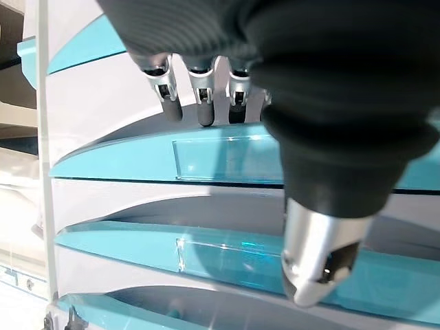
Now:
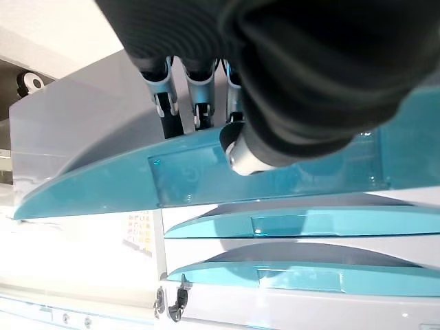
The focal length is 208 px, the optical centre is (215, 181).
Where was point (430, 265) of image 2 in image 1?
out of view
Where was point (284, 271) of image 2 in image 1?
out of view
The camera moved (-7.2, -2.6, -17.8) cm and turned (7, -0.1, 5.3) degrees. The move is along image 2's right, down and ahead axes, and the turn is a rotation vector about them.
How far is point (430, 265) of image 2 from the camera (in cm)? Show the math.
Match in image 1: out of view, so can't triangulate
Estimated depth ≈ 21.2 cm
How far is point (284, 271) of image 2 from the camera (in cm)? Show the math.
Match in image 1: out of view, so can't triangulate
Estimated depth ≈ 26.1 cm
